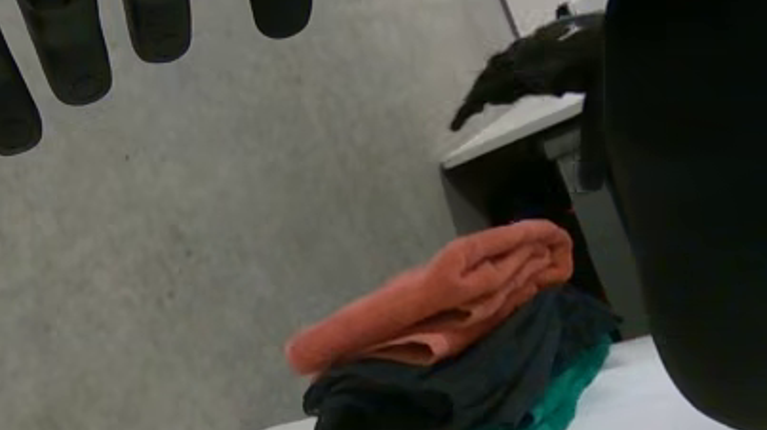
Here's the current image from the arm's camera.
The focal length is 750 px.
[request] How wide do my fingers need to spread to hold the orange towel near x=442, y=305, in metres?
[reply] about 0.072 metres
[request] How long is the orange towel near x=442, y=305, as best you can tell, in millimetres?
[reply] about 213 millimetres
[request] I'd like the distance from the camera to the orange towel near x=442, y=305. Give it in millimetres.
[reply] about 572 millimetres
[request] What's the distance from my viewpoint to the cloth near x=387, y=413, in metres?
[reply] about 0.605 metres
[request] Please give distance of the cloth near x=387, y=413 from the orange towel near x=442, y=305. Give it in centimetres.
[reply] about 10.1 centimetres
